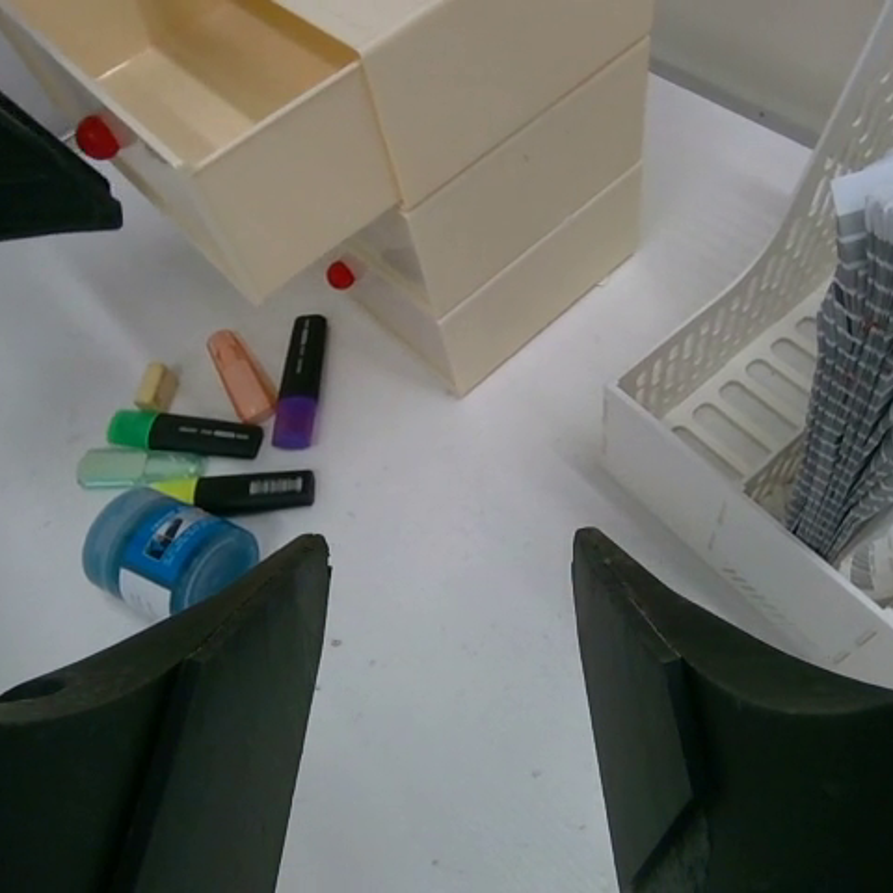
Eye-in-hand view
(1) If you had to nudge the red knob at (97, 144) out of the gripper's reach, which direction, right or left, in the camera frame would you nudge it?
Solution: left
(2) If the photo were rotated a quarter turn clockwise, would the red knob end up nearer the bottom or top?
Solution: top
